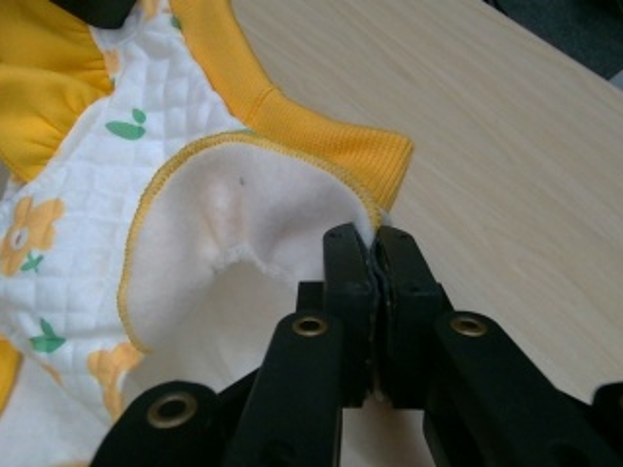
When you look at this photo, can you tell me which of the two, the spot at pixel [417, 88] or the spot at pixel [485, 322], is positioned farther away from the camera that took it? spot at pixel [417, 88]
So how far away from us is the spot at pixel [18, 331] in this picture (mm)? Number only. 178
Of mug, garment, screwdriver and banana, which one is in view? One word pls Garment
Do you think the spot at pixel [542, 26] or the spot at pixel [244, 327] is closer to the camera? spot at pixel [244, 327]
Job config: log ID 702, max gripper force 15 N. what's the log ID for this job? Log ID 702
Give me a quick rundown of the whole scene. A black gripper is closed on the edge of a small white and yellow garment with a flower and leaf print. The garment lies on a light wood-grain surface, with part of its pale inner side showing. A dark area is visible in the top right corner.
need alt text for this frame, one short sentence A black robot gripper pinches the edge of a floral garment with yellow trim on a wood-grain tabletop.
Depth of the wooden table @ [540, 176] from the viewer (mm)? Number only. 264
